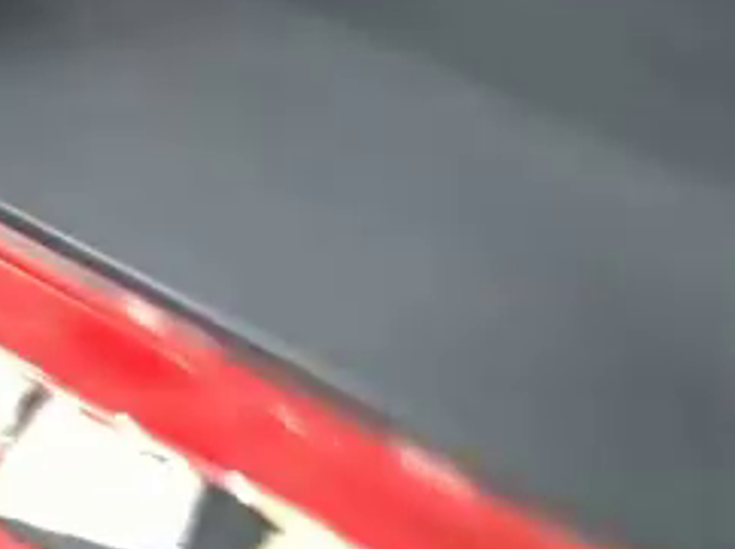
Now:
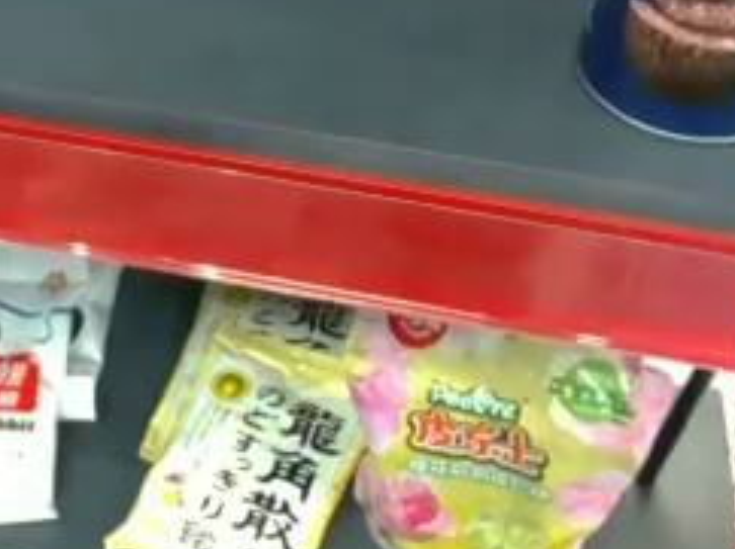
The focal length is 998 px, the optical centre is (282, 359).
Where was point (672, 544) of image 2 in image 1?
out of view
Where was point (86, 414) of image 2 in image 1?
hidden
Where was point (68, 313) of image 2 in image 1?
hidden
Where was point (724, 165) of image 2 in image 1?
out of view
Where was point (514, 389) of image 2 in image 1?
out of view
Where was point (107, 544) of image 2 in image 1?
out of view
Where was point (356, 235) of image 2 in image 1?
out of view
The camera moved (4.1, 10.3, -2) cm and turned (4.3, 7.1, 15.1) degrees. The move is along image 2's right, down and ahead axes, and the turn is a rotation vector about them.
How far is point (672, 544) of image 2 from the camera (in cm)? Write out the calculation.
Match in image 1: out of view, so can't triangulate
Depth: about 117.8 cm
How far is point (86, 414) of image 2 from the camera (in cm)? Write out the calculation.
Match in image 1: hidden, so can't triangulate
Depth: about 69.9 cm
